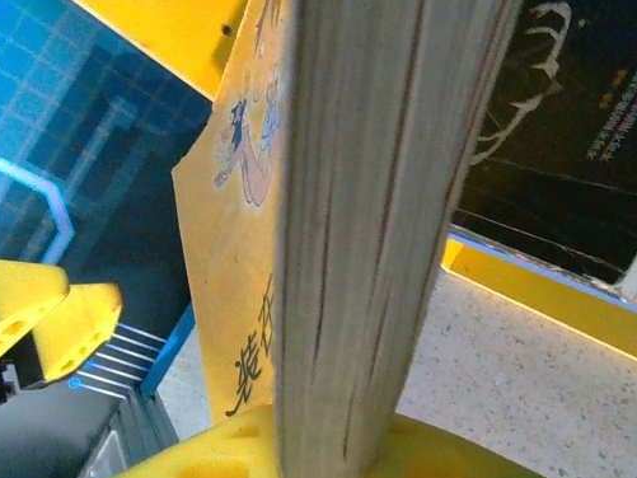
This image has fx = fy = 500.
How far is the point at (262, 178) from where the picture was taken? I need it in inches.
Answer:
6.2 inches.
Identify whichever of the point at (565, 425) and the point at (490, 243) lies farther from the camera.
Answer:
The point at (565, 425).
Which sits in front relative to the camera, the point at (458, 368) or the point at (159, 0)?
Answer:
The point at (159, 0).
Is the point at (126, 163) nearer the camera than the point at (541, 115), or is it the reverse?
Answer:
The point at (541, 115).
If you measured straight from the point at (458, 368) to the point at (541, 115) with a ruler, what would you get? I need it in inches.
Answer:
9.1 inches.
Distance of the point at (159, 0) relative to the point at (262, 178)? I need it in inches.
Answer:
6.3 inches.
